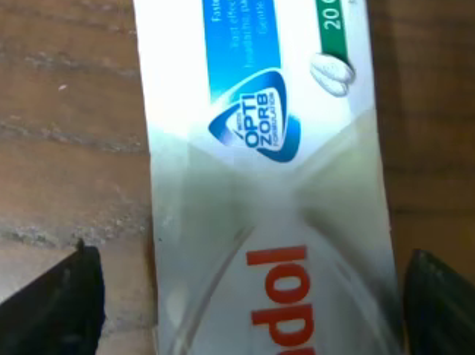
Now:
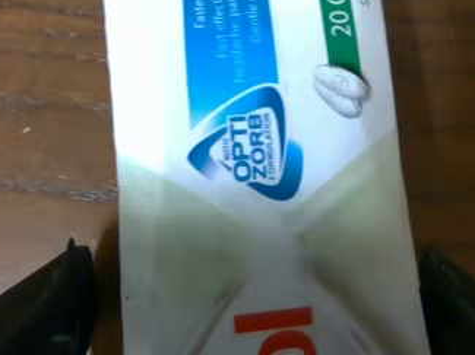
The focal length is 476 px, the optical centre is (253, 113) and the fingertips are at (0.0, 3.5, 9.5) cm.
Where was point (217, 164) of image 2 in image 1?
[231, 133]
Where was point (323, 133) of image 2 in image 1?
[317, 109]
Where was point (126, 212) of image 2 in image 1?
[157, 170]
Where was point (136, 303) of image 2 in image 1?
[168, 243]
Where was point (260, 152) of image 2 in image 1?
[267, 124]
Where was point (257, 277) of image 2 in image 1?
[264, 222]
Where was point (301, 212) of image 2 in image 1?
[298, 172]
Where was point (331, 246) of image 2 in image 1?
[321, 199]
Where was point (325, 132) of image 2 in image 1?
[318, 108]
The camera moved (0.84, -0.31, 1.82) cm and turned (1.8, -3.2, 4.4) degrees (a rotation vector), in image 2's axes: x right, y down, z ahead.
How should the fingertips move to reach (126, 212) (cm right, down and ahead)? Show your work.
In image 1: (157, 170)
Lens distortion: small
With the camera's turn undone = (157, 170) rotated by (-1.8, 3.2, -4.4) degrees = (189, 191)
Shift in x = 189 - 126 = 63 px
Pixels from centre = 189 - 253 = -64 px
Depth = (focal length * move right - pixels from centre * move ahead) / shift = (476 * 0.84 - (-64) * 1.82) / 63 = (399.84 - (-116.48)) / 63 = 516.32 / 63 = 8.2 cm
Right of the camera = (x - centre x) * depth / focal length = (126 - 253) * 8.2 / 476 = -2.2 cm
Down from the camera = (y - centre y) * depth / focal length = (212 - 113) * 8.2 / 476 = 1.7 cm
Offset = (right, down, depth) - fingertips = (-2.2, 1.7, 8.2) - (0.0, 3.5, 9.5) = (-2.2, -1.8, -1.3) cm
Would closing now pinch that exact spot? no
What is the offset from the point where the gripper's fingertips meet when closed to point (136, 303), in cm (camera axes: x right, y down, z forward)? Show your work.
In image 1: (168, 243)
Lens distortion: small
With the camera's turn undone = (168, 243) rotated by (-1.8, 3.2, -4.4) degrees = (205, 263)
Shift in x = 205 - 136 = 69 px
Pixels from centre = 205 - 253 = -48 px
Depth = (focal length * move right - pixels from centre * move ahead) / shift = (476 * 0.84 - (-48) * 1.82) / 69 = (399.84 - (-87.36)) / 69 = 487.2 / 69 = 7.1 cm
Right of the camera = (x - centre x) * depth / focal length = (136 - 253) * 7.1 / 476 = -1.7 cm
Down from the camera = (y - centre y) * depth / focal length = (303 - 113) * 7.1 / 476 = 2.8 cm
Offset = (right, down, depth) - fingertips = (-1.7, 2.8, 7.1) - (0.0, 3.5, 9.5) = (-1.7, -0.7, -2.4) cm
Would closing now pinch that exact spot? maybe
